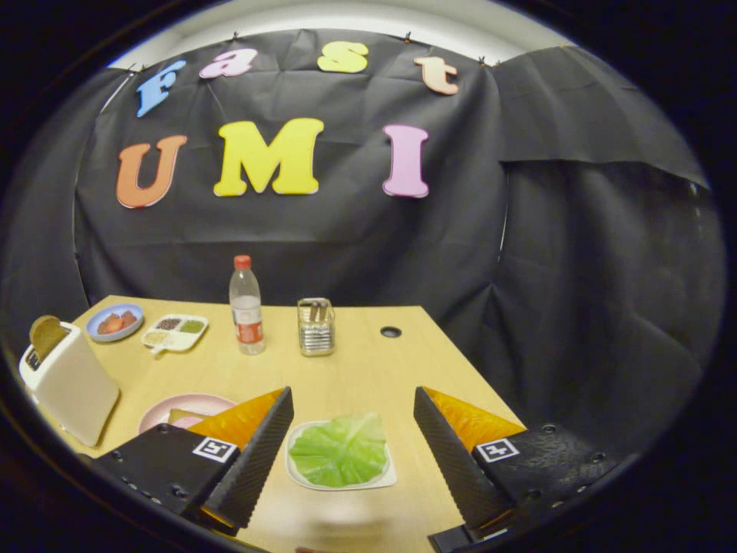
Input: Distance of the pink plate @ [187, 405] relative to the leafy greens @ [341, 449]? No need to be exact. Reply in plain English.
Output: It comes to 25 centimeters.
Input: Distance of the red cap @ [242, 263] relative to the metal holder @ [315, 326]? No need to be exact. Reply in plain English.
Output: It comes to 20 centimeters.
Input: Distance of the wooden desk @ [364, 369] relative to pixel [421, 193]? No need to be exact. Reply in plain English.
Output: It comes to 67 centimeters.
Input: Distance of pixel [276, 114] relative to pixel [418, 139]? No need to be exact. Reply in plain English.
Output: It comes to 50 centimeters.
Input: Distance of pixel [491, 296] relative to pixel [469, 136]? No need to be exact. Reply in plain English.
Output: It comes to 73 centimeters.
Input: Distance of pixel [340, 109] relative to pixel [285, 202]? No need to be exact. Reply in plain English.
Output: It comes to 43 centimeters.
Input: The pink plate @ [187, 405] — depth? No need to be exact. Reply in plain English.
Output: Its depth is about 25 centimeters.
